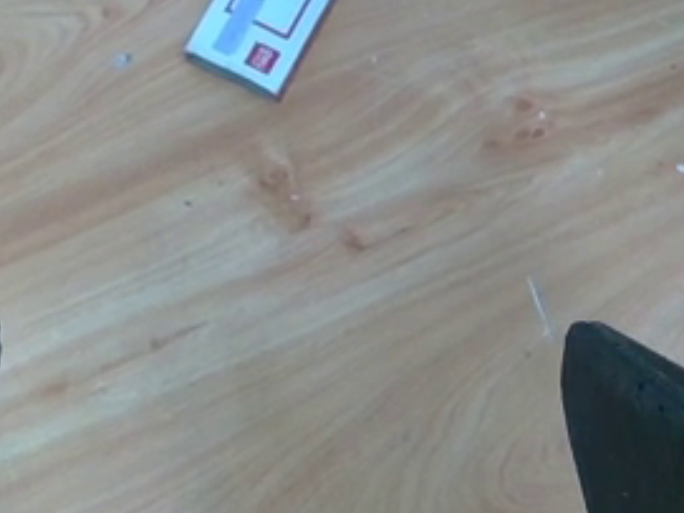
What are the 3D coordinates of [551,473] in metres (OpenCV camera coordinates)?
(0.067, 0.070, 0.326)

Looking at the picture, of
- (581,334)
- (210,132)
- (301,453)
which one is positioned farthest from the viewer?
(210,132)

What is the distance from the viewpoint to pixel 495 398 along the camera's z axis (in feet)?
1.088

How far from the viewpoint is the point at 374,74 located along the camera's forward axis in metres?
0.359

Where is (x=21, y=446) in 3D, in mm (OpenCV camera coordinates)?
(-109, 64, 332)

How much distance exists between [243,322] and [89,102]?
0.333 feet

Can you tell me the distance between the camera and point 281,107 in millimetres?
357

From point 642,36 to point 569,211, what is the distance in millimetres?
72

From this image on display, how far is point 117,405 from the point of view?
334mm

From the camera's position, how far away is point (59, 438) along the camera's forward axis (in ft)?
1.088

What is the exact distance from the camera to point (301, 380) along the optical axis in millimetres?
335

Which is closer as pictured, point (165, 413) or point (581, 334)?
point (581, 334)

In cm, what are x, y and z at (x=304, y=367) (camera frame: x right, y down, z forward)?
(-1.3, 3.7, 33.5)

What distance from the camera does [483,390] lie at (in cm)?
33.3

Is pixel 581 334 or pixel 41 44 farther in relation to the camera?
pixel 41 44

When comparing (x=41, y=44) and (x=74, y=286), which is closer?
(x=74, y=286)

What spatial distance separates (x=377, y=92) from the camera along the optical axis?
35.8 centimetres

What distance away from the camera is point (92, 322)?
0.341 meters

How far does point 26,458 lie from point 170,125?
127mm

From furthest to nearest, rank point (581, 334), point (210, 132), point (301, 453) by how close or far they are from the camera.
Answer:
point (210, 132), point (301, 453), point (581, 334)

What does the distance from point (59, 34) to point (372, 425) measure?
0.612ft

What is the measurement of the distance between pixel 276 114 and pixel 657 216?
0.137 m

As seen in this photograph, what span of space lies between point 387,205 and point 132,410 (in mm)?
112
